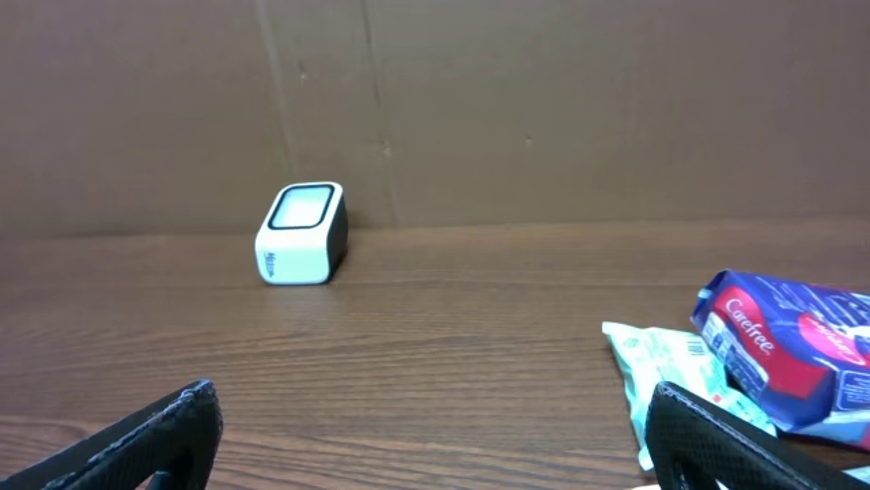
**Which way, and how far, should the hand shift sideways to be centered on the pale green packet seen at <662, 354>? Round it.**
It comes to 7 inches right.

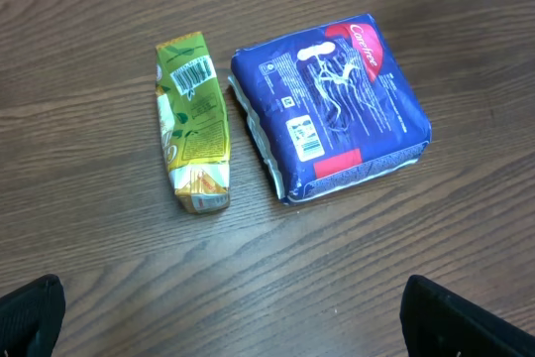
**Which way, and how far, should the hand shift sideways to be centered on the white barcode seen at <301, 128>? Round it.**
It comes to 2 inches right.

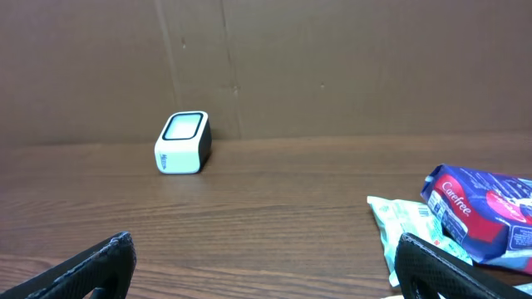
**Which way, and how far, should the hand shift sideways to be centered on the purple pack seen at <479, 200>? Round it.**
It comes to 8 inches right.

